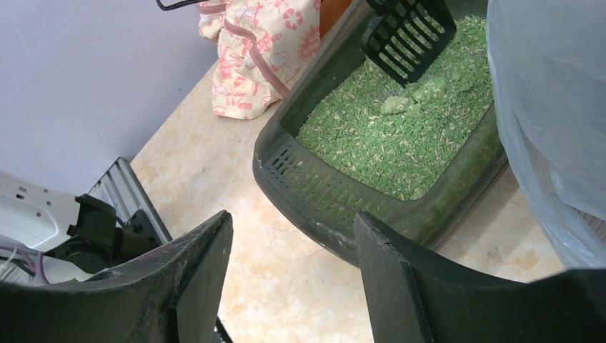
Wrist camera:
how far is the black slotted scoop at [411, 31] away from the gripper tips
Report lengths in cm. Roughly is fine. 34 cm
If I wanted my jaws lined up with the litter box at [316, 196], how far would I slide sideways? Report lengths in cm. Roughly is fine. 2 cm to the right
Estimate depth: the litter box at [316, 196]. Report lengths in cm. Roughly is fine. 32 cm
